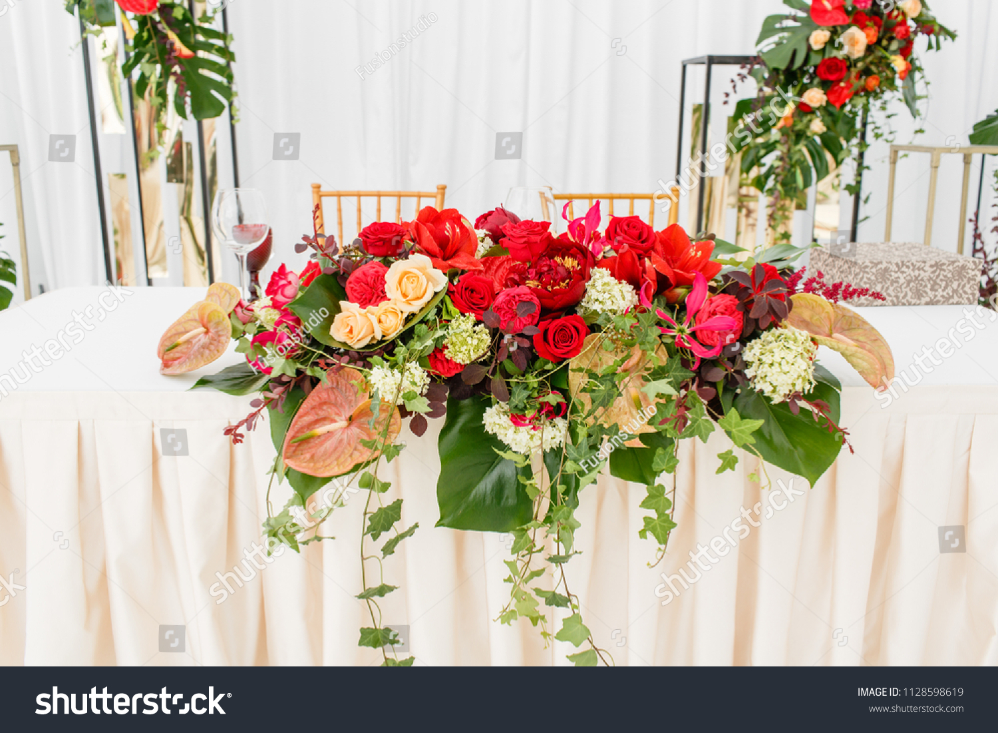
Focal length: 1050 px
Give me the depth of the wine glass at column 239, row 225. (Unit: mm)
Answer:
1803 millimetres
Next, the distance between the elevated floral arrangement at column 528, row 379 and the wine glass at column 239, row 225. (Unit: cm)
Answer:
70.5 centimetres
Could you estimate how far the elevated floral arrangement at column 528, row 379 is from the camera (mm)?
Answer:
1360 millimetres
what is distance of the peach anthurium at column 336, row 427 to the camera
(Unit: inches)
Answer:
55.0 inches
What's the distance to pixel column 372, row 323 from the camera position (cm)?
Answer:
134.9 centimetres
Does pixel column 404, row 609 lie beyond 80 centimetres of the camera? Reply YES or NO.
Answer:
YES
